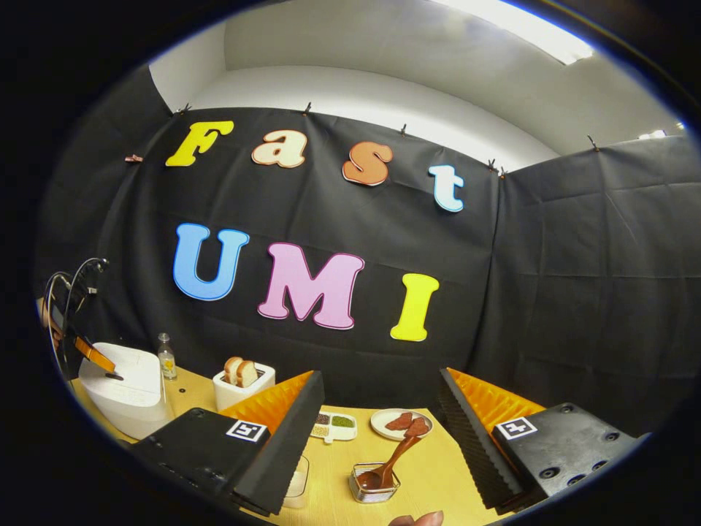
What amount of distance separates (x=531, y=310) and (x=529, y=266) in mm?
218

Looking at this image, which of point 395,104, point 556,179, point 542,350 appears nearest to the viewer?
point 542,350

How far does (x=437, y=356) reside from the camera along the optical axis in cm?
85.8

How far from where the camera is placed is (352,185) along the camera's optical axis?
90.5 centimetres

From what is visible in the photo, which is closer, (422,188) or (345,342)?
(345,342)

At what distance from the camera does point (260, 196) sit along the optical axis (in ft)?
2.766

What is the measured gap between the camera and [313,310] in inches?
32.34

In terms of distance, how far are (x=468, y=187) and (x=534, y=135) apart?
1240 mm

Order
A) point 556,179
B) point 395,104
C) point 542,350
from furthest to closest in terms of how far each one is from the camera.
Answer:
point 395,104 → point 556,179 → point 542,350

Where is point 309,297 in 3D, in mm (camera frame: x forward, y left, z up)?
(823, 150, -140)

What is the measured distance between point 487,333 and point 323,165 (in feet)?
3.529

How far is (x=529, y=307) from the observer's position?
718 mm

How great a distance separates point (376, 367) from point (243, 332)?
52.8cm

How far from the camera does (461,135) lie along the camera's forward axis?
1077 mm

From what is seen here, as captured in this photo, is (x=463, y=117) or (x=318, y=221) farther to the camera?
(x=463, y=117)

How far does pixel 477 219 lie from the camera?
97.7cm

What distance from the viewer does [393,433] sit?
0.490 meters

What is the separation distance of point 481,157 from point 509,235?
0.569 metres

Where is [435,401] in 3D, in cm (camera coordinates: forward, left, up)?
(82.8, -36.1, -70.9)

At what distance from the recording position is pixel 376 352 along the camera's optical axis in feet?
2.707

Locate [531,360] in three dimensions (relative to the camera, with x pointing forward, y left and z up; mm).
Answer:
(612, -673, -423)

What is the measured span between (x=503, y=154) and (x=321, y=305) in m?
1.480
